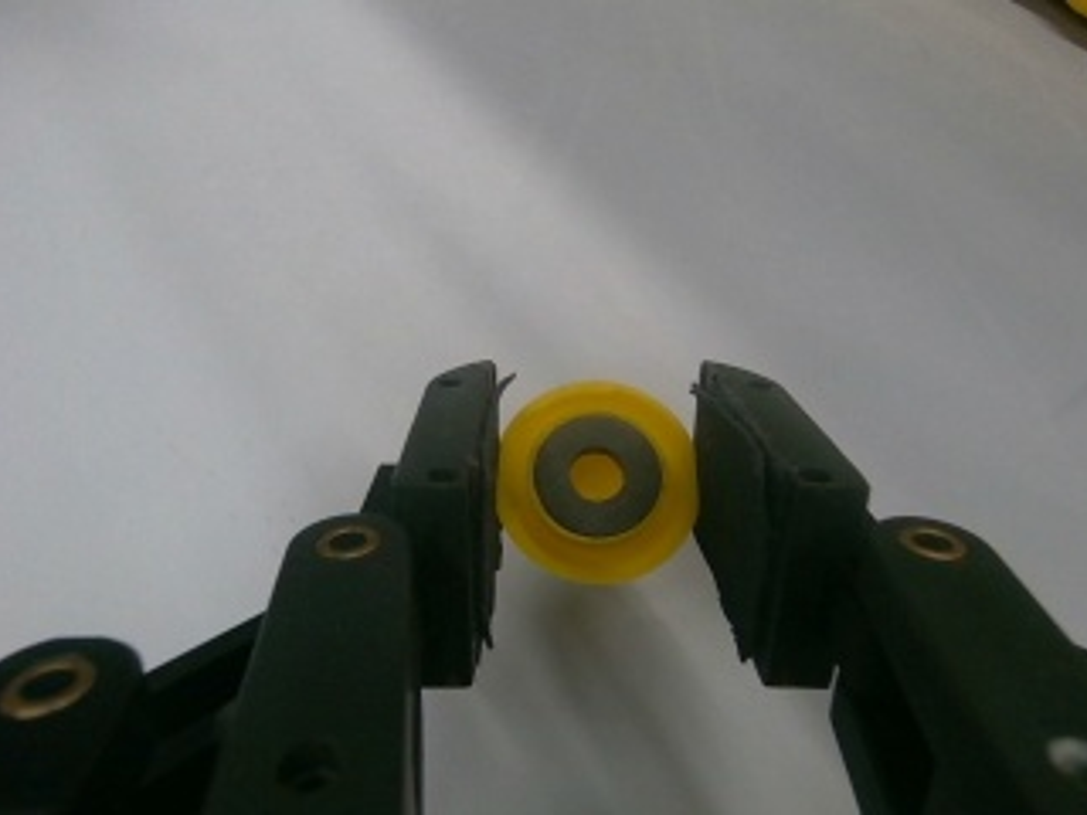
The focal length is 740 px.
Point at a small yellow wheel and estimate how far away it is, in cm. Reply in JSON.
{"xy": [596, 494], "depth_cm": 8.9}
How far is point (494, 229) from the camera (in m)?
0.168
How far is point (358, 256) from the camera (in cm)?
16.3
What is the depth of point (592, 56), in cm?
20.2
